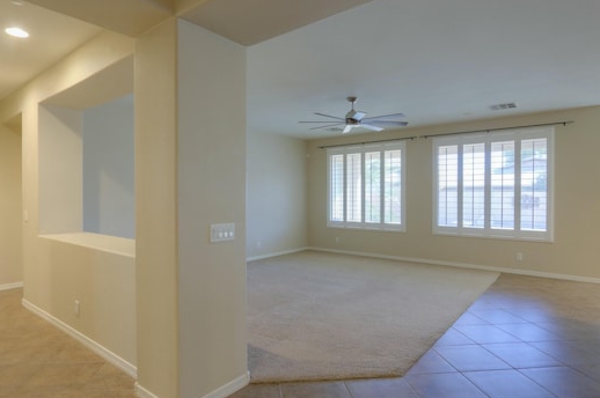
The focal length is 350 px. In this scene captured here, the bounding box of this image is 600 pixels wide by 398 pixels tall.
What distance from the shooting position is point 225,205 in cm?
231

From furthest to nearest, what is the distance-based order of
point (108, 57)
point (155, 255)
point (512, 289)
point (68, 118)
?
point (512, 289) > point (68, 118) > point (108, 57) > point (155, 255)

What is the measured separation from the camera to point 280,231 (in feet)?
26.1

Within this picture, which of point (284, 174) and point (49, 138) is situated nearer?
point (49, 138)

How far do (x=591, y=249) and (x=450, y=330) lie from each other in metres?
3.58

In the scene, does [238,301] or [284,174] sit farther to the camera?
[284,174]

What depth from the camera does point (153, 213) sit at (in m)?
2.18

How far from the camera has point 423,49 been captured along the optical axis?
10.9 ft

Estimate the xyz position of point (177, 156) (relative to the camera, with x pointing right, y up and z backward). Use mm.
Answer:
(-719, 247, -2033)

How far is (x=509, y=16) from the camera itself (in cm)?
276

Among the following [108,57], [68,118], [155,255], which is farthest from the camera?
[68,118]

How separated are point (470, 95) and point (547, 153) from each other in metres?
2.04

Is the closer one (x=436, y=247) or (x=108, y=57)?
(x=108, y=57)

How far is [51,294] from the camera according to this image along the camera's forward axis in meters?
3.60

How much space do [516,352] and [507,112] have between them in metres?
4.25

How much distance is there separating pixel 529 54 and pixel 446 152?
3334mm

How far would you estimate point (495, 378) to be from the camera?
8.53 feet

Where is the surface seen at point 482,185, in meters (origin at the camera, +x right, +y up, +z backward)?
(3.25, 0.23, -6.35)

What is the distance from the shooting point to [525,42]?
3.22m

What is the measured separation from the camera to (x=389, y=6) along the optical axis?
2.56 metres

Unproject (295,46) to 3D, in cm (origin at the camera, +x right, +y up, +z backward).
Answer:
(-4, 140, -326)

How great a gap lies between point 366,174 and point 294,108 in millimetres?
2847

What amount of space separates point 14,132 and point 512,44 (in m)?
6.34
